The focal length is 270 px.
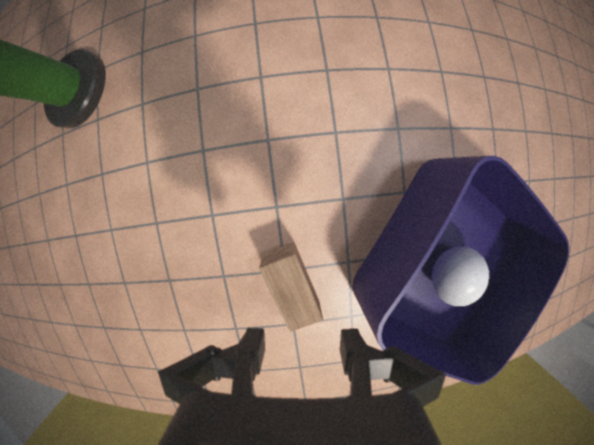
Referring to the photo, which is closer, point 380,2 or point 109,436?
point 380,2

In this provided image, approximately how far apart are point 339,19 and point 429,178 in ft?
0.564

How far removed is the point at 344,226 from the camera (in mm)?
242

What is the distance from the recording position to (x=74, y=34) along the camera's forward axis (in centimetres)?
19.4

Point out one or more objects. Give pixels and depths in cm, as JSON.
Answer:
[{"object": "block", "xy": [290, 286], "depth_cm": 21.2}, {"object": "bin", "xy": [483, 226], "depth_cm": 24.2}, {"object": "ball", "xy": [459, 276], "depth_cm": 19.8}]

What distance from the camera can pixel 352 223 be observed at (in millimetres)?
242

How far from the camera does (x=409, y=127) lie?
0.227 meters

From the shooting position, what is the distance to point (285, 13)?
20.4 centimetres

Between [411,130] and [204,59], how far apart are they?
0.204 m

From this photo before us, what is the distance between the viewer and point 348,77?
0.715ft

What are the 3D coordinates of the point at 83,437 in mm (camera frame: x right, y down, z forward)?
(-614, 617, 426)

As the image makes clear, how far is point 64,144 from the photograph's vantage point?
219mm

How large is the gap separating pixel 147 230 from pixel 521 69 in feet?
1.519

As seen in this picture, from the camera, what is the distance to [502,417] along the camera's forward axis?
0.408 meters

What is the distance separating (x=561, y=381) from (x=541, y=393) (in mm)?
2083

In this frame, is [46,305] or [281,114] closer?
[281,114]

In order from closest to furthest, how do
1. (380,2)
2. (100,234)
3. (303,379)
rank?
(380,2), (100,234), (303,379)

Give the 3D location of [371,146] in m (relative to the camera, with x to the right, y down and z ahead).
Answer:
(0.067, -0.067, 0.230)
